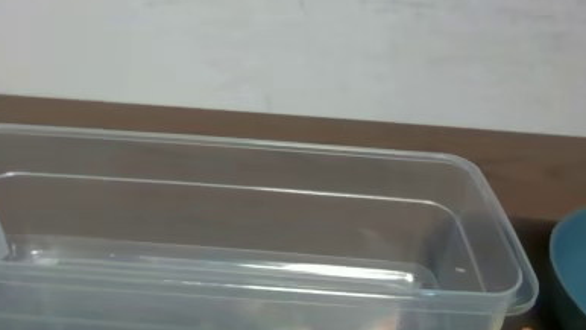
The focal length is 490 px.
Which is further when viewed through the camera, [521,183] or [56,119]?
[56,119]

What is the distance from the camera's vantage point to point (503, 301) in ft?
0.651

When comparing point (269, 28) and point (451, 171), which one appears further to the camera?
point (269, 28)

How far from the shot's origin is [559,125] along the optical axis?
0.604 metres

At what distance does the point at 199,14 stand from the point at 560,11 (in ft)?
1.318

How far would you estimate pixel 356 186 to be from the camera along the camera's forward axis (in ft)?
1.055

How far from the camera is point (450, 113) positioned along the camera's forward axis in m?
0.605

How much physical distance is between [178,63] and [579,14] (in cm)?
45.8

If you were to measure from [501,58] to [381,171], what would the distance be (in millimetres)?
341

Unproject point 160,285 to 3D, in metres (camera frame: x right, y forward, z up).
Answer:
(-0.057, 0.210, -0.052)

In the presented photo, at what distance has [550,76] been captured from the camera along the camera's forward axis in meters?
0.577

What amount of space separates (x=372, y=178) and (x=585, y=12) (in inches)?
15.50

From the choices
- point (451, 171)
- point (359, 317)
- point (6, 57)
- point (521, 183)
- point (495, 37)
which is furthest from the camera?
point (6, 57)

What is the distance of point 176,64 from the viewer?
599mm

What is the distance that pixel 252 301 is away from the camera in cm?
21.0

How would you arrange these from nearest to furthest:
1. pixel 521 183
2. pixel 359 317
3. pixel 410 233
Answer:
1. pixel 359 317
2. pixel 410 233
3. pixel 521 183

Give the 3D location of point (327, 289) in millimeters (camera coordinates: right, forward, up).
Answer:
(14, 201, -52)

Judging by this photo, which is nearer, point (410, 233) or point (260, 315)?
point (260, 315)

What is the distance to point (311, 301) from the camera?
0.202 meters

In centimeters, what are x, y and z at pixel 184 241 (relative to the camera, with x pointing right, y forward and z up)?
(-7.9, 36.1, -5.6)

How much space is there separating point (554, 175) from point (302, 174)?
0.333m

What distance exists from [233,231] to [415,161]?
0.447ft

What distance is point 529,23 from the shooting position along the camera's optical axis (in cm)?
55.2
